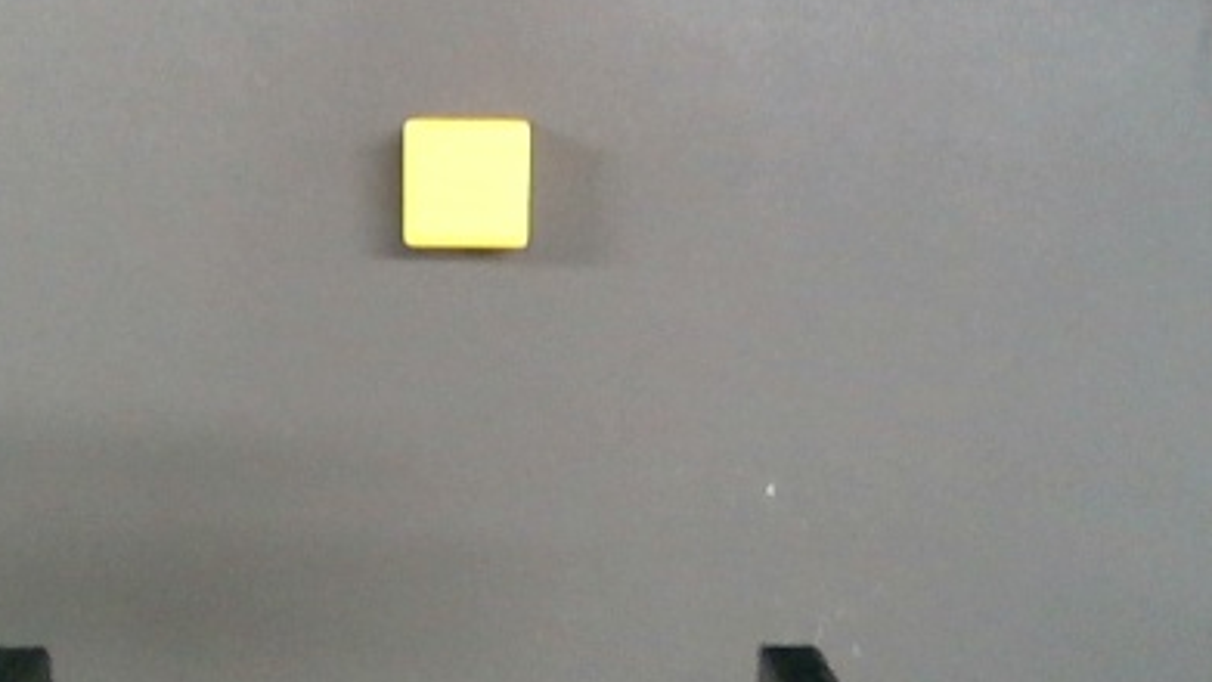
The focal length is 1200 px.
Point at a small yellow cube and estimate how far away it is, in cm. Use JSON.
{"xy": [463, 159], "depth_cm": 47.6}
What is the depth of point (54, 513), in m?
0.554
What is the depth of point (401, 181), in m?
0.528
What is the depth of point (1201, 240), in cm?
51.8
